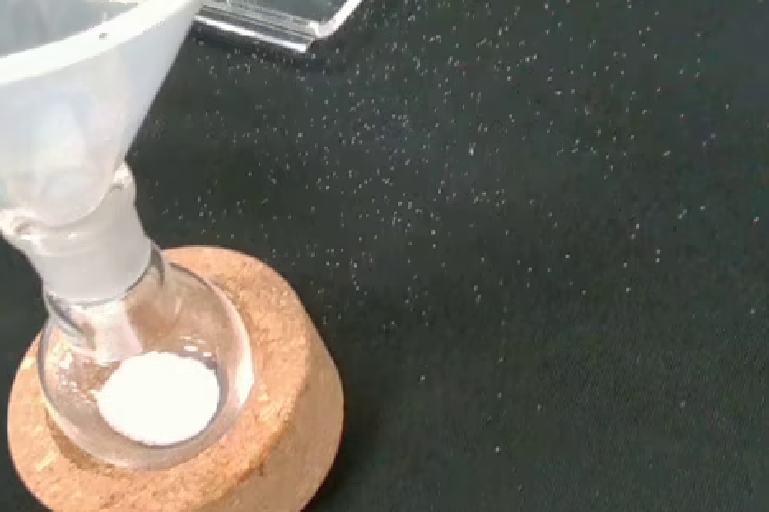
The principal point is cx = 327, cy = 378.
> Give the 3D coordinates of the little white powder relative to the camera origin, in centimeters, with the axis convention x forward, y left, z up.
(22.5, 3.8, -0.4)
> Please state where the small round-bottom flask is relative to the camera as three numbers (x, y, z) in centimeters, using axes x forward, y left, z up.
(21.5, 4.1, 0.9)
